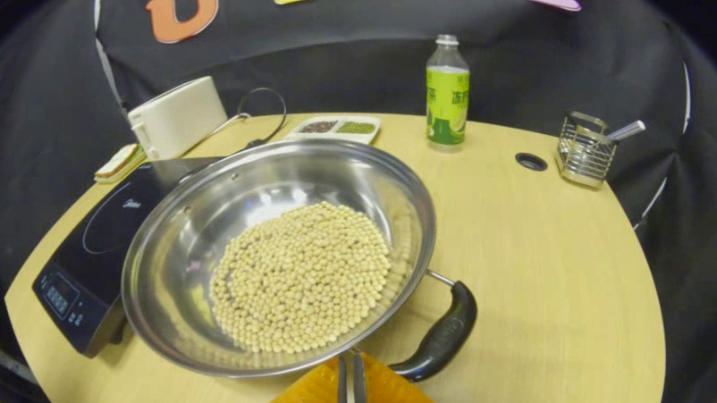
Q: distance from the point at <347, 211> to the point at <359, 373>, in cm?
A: 20.5 cm
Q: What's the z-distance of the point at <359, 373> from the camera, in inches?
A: 4.3 in
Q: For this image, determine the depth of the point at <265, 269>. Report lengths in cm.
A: 25.4 cm
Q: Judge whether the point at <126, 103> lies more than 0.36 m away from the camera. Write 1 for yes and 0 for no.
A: 1
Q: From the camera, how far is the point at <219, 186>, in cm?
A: 31.0 cm
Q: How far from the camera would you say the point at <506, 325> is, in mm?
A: 195 mm
